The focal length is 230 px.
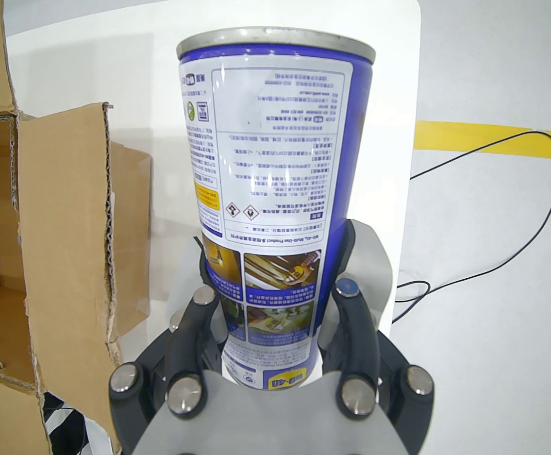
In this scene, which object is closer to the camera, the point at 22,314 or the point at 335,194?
the point at 335,194

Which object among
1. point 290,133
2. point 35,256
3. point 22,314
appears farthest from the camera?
point 22,314

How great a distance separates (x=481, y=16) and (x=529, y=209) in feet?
2.39

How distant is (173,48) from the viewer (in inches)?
12.01

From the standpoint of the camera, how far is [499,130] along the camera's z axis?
749 mm

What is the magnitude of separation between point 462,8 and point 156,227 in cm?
125.5

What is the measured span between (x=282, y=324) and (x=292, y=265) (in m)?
0.03

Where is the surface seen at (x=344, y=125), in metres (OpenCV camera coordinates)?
(0.020, -0.029, 0.067)

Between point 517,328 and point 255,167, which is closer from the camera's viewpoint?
point 255,167

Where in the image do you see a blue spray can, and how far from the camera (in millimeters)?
(269,163), 66 millimeters

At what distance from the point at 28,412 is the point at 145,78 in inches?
15.16

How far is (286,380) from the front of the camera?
11.2cm

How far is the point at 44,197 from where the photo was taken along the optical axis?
0.16 meters

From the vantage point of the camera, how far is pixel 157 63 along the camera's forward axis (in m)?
0.31

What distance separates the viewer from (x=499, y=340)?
0.80m

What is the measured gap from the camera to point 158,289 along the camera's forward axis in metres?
0.35

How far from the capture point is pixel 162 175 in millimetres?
330

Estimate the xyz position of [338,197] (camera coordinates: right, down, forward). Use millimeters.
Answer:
(21, -9, 79)
